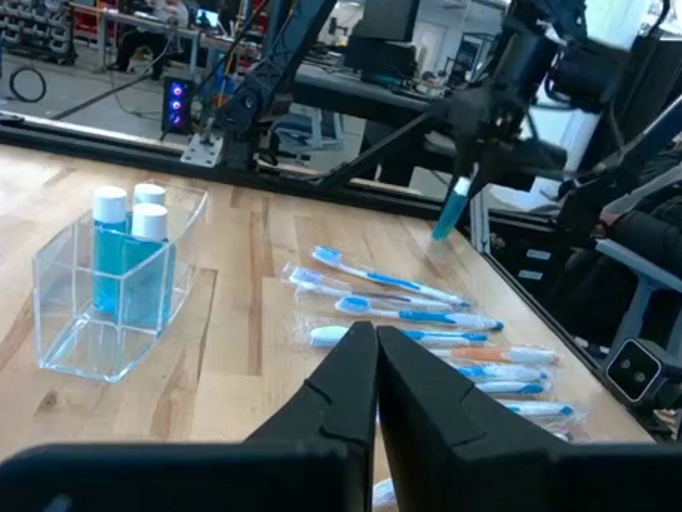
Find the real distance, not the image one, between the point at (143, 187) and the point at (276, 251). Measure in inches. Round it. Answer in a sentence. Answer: It's about 7 inches.
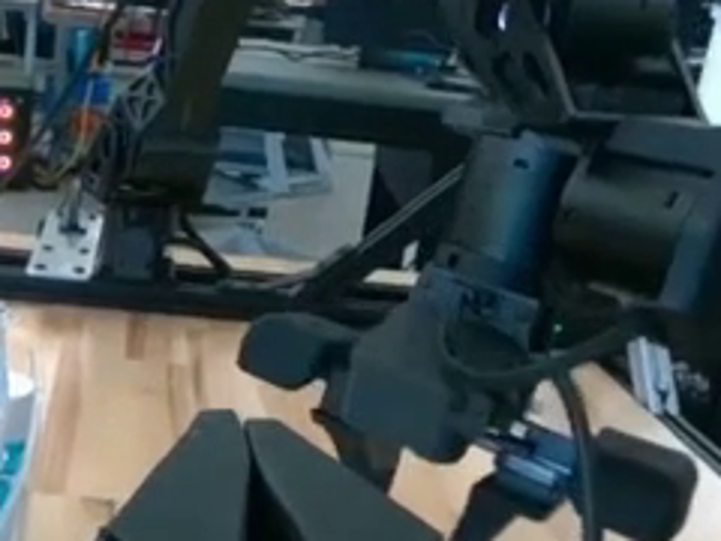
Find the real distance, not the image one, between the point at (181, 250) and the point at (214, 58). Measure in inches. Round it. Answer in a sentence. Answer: It's about 10 inches.
